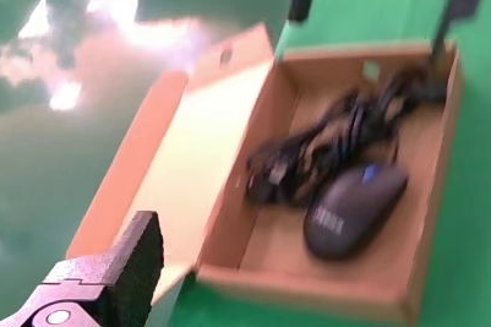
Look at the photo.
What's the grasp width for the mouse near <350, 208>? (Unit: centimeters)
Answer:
I'd say 6.0 centimeters.
